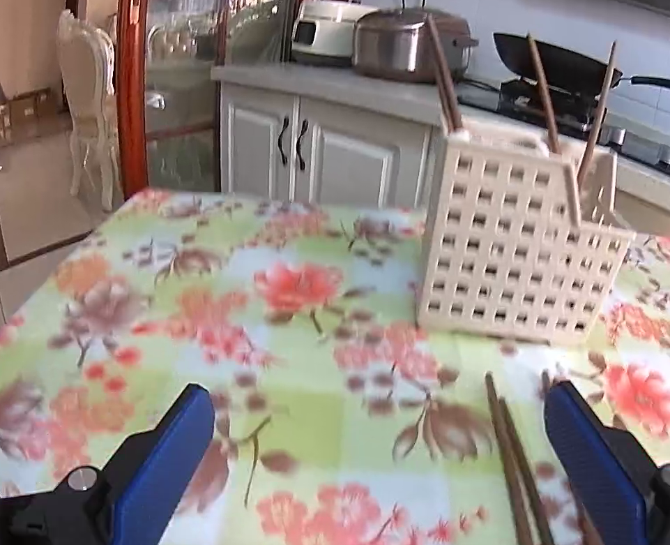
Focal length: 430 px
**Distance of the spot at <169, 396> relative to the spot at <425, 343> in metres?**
0.176 metres.

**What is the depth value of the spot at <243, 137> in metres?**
1.165 metres.

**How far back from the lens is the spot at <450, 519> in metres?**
0.181 metres.

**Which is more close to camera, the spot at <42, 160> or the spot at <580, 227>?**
The spot at <580, 227>.

